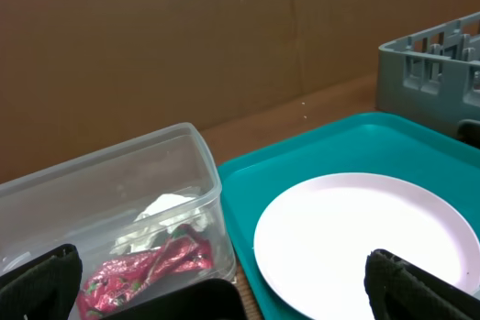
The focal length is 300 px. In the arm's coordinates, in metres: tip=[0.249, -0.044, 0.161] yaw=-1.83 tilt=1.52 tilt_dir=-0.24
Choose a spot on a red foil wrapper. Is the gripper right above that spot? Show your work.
Red foil wrapper: pixel (125, 275)
Going straight down, the gripper lands: below the image
Gap right in the image ≈ -0.135 m
Gap up in the image ≈ 0.131 m
Image right, in the arm's axes = (cos(yaw), sin(yaw)) = (cos(-1.83), sin(-1.83)) = (-0.256, -0.967)
Image up, in the arm's axes = (-sin(yaw), cos(yaw)) = (0.967, -0.256)
Move = gap right * image right + gap up * image up = -0.135 * (-0.256, -0.967) + 0.131 * (0.967, -0.256) = (0.161, 0.097) m
Goal = tip + move = (0.249, -0.044) + (0.161, 0.097) = (0.410, 0.053) m
Length of the move = sqrt(0.161^2 + 0.097^2) = 0.188 m
Lined up (within 0.02 m)? 0.188 >= 0.02, so no
